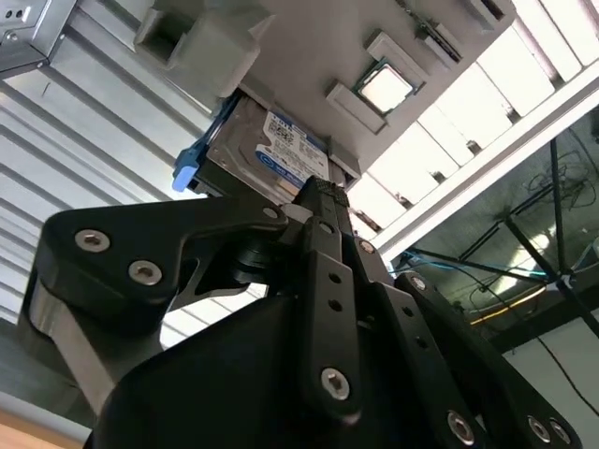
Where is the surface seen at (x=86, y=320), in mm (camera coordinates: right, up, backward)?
(-40, -18, -70)

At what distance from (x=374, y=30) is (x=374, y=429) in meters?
0.285

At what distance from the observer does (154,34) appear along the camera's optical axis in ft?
0.861

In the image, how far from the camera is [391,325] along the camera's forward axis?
8.7 cm

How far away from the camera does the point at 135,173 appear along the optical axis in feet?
1.185

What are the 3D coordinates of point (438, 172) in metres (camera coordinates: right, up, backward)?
(0.134, 0.048, -0.354)

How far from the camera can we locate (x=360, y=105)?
30.4 cm

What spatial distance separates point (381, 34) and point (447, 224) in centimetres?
119.3

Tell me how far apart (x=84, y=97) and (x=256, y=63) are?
15.8 centimetres

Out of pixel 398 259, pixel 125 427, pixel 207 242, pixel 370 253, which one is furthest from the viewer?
pixel 398 259

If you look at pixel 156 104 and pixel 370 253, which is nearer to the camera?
pixel 370 253

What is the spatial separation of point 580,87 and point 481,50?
9.7 centimetres

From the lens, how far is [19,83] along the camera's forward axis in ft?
1.040

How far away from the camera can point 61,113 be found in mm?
330

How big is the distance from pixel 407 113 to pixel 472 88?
0.190 feet

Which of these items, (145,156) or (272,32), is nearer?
(272,32)

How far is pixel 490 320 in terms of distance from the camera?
1549mm

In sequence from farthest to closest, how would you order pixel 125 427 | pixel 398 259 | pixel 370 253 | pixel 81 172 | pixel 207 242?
1. pixel 398 259
2. pixel 81 172
3. pixel 370 253
4. pixel 207 242
5. pixel 125 427

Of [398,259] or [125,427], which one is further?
[398,259]

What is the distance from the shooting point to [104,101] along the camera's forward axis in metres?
0.324

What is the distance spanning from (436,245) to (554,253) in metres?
0.451

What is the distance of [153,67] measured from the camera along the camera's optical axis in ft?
1.006

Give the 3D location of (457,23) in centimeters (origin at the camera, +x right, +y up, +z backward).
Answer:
(11.9, 14.9, -27.5)
